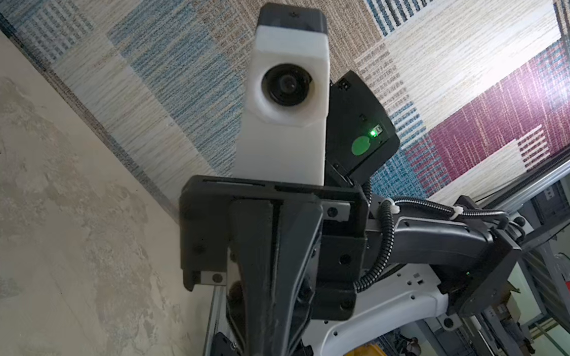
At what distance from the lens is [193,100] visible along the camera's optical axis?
641mm

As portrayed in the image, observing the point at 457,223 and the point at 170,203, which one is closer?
the point at 457,223

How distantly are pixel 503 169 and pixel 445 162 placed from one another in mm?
140

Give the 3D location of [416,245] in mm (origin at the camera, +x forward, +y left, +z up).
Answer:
(350, -139, -66)

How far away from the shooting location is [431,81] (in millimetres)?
642

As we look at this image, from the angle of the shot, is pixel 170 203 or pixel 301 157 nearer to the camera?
pixel 301 157

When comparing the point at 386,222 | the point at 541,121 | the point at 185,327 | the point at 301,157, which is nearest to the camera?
the point at 301,157

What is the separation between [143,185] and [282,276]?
589 mm

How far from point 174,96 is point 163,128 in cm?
6.0

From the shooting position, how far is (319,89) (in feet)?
0.473

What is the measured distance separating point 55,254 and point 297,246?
35.6cm

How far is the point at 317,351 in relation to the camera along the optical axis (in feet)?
1.343

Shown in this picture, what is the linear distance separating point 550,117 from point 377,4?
435 millimetres

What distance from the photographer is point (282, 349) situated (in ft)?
0.385

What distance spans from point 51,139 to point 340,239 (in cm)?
47.2

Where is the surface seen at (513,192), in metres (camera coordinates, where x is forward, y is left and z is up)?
(0.721, -0.503, -0.030)

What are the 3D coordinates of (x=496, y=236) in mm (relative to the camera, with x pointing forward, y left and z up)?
(401, -259, -68)

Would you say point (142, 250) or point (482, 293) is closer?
point (482, 293)

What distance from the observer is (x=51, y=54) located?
0.606 meters

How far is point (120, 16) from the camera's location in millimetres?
591

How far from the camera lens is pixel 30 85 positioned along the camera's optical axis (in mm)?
517

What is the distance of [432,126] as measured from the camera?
2.209 feet

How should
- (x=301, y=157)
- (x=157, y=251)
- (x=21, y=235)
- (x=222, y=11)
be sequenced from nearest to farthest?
1. (x=301, y=157)
2. (x=21, y=235)
3. (x=157, y=251)
4. (x=222, y=11)
